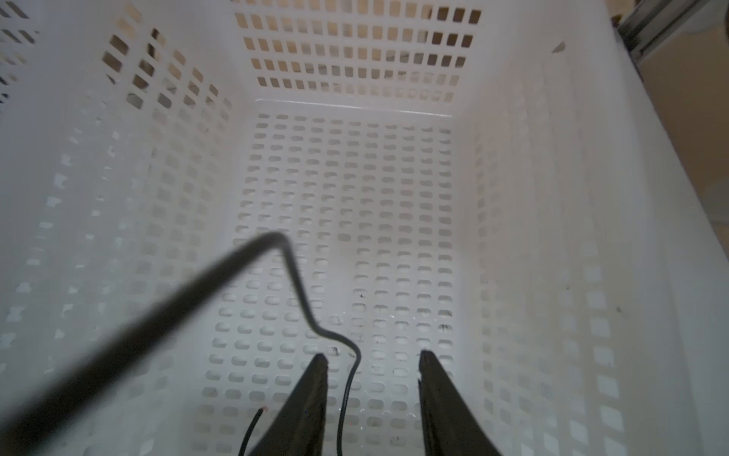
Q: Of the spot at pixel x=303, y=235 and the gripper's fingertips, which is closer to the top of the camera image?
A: the spot at pixel x=303, y=235
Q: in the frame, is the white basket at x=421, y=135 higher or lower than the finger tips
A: higher
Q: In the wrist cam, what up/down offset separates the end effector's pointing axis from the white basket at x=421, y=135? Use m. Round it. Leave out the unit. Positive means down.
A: -0.05
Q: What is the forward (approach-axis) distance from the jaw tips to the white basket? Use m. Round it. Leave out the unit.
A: 0.17
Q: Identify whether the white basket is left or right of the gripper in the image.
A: right
